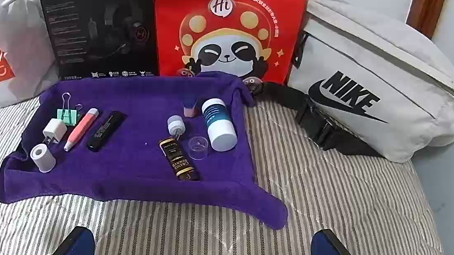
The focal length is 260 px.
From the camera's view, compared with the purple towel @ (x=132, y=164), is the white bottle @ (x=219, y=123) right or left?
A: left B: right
B
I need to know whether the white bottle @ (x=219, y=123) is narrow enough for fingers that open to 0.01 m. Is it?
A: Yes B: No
B
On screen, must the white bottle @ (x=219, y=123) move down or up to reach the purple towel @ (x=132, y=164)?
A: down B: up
A
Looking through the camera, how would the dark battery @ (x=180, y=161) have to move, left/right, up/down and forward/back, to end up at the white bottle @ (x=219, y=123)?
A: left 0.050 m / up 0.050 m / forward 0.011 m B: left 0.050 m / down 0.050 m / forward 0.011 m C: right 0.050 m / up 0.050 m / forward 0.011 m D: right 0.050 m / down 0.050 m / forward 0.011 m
C
